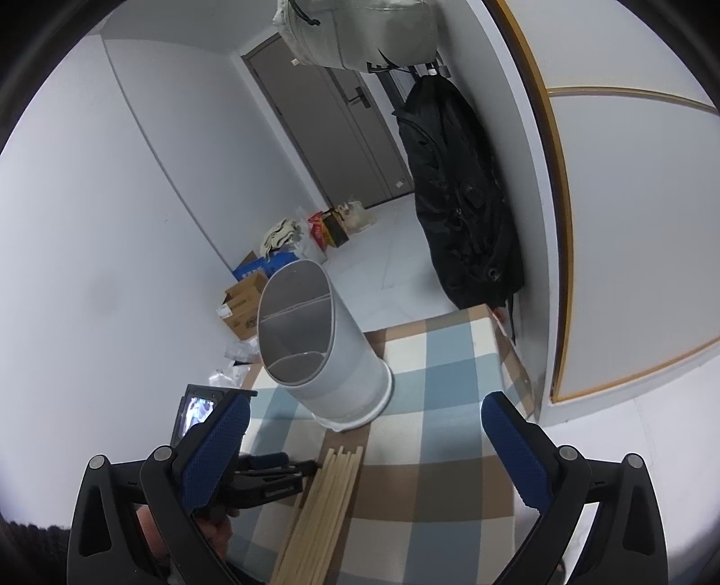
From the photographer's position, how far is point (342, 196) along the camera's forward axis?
2.47 m

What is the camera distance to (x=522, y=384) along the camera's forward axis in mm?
438

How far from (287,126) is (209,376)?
2188 millimetres

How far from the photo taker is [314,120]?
1.98 metres

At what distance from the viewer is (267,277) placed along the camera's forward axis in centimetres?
133.2

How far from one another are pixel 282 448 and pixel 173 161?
1.55 meters

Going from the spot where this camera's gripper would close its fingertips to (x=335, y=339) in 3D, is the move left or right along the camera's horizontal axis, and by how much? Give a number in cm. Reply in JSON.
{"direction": "left", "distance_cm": 3.2}

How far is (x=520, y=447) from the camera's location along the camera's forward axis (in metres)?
0.07

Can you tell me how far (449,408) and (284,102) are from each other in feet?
8.77

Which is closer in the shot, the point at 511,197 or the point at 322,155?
the point at 511,197

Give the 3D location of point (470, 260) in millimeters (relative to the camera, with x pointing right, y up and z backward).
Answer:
(171, 87, -439)

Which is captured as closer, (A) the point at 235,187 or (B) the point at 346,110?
(A) the point at 235,187

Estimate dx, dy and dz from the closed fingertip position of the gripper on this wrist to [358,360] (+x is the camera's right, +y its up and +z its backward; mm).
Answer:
(-12, -12, -152)

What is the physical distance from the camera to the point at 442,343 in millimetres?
352

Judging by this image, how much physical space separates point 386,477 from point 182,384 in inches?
42.81

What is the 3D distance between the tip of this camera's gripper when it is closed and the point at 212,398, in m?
0.17

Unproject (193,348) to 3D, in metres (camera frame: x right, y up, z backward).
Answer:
(-0.787, -0.161, -1.058)

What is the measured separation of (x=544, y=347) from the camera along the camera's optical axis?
39.7 cm

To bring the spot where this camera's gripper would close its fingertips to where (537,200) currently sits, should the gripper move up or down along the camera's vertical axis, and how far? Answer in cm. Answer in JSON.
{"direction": "up", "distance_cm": 15.9}

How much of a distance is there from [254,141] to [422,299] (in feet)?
5.94

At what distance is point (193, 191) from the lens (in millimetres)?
1185

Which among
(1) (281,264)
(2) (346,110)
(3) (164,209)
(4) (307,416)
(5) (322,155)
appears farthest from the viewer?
(5) (322,155)

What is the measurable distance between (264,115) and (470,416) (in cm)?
270.5

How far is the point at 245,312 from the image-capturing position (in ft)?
3.89

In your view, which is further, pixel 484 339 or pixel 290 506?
pixel 484 339

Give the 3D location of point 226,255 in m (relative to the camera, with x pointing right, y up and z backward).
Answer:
(-0.787, 0.315, -1.370)

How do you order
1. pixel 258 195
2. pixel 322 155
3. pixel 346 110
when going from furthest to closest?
pixel 322 155 → pixel 346 110 → pixel 258 195
